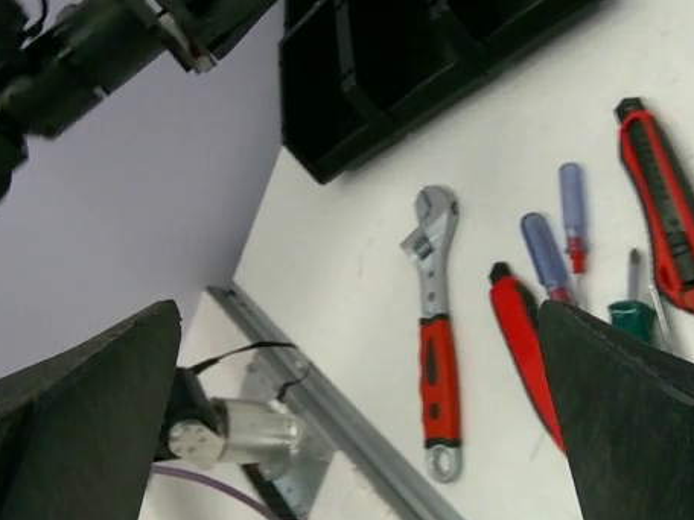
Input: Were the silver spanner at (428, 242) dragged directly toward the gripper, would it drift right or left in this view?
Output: left
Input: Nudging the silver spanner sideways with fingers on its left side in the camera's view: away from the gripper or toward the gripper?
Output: away from the gripper
